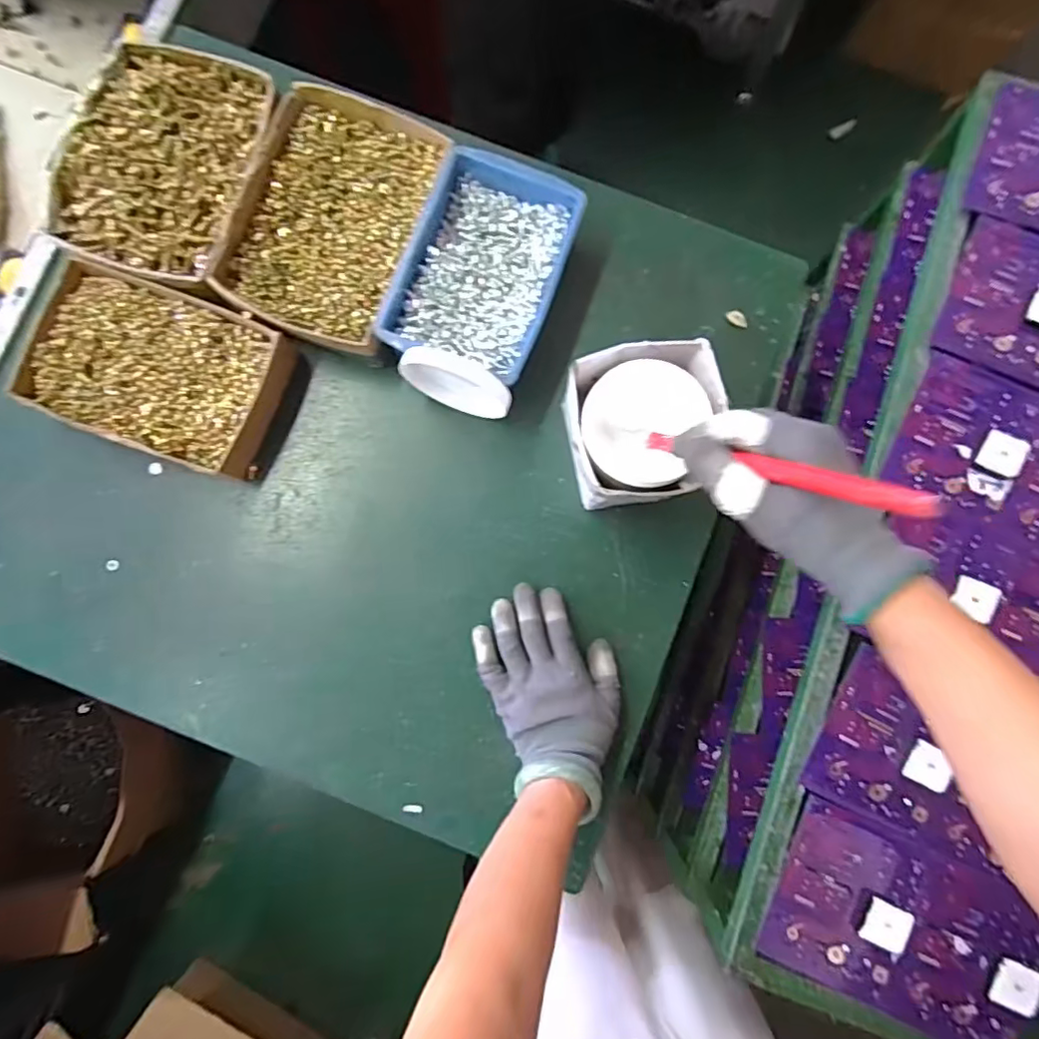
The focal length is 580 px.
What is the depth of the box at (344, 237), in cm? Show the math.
Edges: (370, 101), (287, 334)
Physical span across the view ≈ 23.8 cm
Span in the image = √((370 - 287)² + (334 - 101)²) = 247 px
Depth = focal length · physical span / span in the image = 580 · 23.8 / 247 = 55.9 cm
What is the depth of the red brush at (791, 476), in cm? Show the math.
Edges: (649, 435), (940, 513)
Physical span across the view ≈ 19.8 cm
Span in the image = √((940 - 649)² + (513 - 435)²) = 301 px
Depth = focal length · physical span / span in the image = 580 · 19.8 / 301 = 38.2 cm
